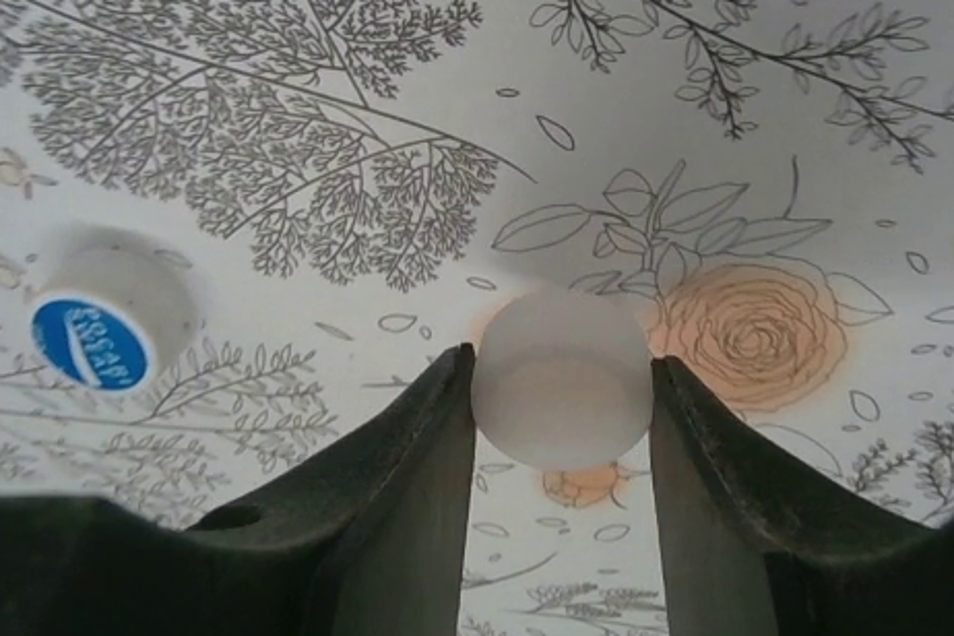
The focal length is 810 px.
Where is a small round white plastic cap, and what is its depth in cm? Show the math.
Location: (560, 380)
Opposite edges: (562, 290), (562, 469)
Apparent size = 469 - 290 = 179 px
Real size: about 3.2 cm
Distance = focal length * real size / apparent size = 810 * 3.2 / 179 = 14.5 cm
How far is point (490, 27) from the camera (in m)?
0.138
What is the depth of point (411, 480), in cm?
8.8
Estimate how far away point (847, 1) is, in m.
0.129
